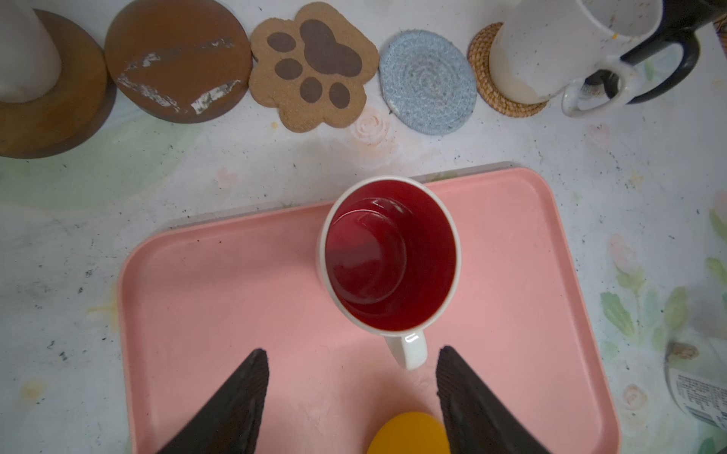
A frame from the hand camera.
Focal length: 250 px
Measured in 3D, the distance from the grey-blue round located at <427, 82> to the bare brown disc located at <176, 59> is 22.6 cm.
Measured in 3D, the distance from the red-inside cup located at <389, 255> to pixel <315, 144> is 11.5 cm.
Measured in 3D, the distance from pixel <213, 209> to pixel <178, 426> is 14.7 cm.
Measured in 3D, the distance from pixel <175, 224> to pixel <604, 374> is 40.2 cm.
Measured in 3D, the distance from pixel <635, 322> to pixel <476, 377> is 33.0 cm.
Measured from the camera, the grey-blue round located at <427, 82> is 26.0 cm away.
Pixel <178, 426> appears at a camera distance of 18.0 cm.
